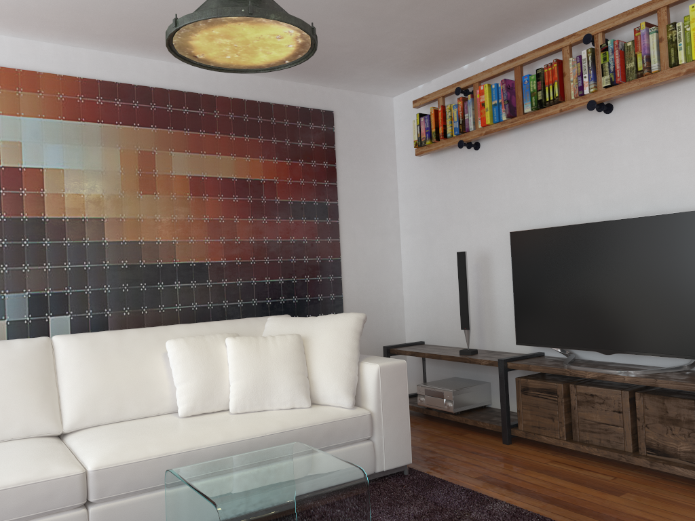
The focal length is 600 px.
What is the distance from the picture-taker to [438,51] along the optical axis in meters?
4.00

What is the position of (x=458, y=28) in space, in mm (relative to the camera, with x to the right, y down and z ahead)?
(671, -1401, 3637)

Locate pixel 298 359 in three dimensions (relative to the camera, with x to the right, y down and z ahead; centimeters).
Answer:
(-24, 49, 301)

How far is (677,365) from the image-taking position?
3036mm

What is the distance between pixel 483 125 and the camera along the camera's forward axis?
3922mm

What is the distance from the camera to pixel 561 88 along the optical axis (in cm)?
344

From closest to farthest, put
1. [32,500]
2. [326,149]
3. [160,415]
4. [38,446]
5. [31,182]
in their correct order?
[32,500]
[38,446]
[160,415]
[31,182]
[326,149]

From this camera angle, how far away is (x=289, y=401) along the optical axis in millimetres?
2899

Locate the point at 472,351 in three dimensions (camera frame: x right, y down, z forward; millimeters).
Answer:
(828, 599, 3980)

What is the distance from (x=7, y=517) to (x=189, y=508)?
0.62 m

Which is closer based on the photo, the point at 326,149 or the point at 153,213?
the point at 153,213

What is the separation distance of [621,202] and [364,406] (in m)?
1.81

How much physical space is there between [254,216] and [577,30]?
2359 millimetres

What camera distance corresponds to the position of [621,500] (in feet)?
8.67

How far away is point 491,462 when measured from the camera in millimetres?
3246

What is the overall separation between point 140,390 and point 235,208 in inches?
63.5

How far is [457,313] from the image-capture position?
4418 millimetres

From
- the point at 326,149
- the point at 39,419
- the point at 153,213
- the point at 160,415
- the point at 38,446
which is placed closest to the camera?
the point at 38,446

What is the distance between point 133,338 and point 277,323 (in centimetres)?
76

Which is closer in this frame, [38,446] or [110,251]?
[38,446]

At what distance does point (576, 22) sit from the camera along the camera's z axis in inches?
139

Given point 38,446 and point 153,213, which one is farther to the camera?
point 153,213

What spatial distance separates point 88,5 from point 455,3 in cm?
193
